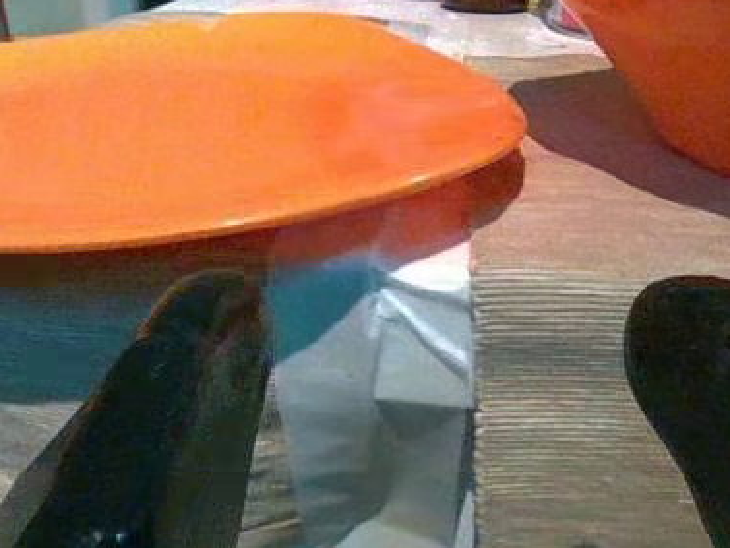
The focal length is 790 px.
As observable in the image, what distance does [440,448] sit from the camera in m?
0.191

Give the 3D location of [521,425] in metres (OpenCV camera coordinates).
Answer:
(0.034, 0.033, 0.170)

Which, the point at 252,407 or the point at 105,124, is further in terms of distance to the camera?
the point at 105,124

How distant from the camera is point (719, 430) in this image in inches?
3.20

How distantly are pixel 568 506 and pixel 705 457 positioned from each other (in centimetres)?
9.7

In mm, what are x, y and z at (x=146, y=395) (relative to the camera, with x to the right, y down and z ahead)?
(-20, 11, 72)

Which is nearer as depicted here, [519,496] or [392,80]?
[519,496]

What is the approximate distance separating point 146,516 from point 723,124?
182mm

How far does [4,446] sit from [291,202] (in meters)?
0.111

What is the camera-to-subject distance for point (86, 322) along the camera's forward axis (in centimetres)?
18.0

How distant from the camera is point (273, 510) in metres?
0.207

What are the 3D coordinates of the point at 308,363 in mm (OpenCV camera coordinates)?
(-12, 20, 177)

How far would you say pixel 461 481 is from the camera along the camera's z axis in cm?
19.9

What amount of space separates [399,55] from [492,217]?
13.3cm

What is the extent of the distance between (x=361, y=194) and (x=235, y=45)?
195 millimetres

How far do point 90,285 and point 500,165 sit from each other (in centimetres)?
11.1

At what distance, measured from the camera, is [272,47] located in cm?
31.8

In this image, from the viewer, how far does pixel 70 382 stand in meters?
0.187

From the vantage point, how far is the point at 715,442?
0.083 m

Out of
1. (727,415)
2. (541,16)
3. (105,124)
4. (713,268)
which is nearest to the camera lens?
(727,415)

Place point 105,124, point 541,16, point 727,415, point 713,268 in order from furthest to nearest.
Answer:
point 541,16, point 105,124, point 713,268, point 727,415

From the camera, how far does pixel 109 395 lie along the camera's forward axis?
7.3 cm

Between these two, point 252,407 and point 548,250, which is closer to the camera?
point 252,407
